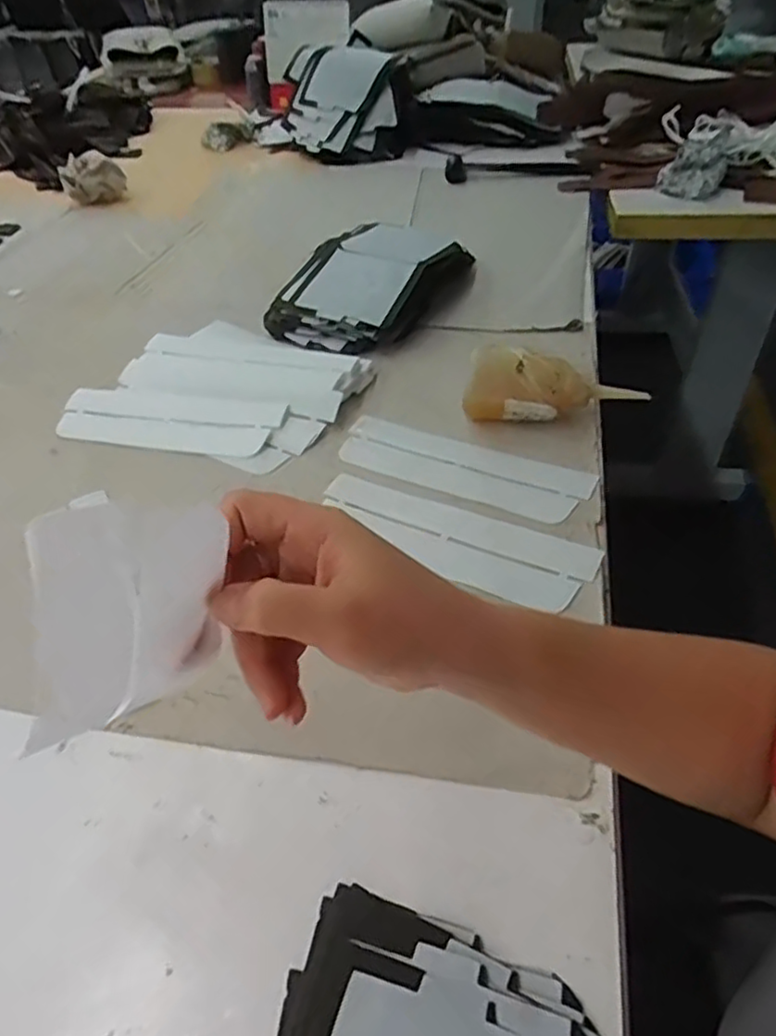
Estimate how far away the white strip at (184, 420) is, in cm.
65.7
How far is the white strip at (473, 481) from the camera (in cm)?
59.2
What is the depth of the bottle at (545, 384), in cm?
61.4
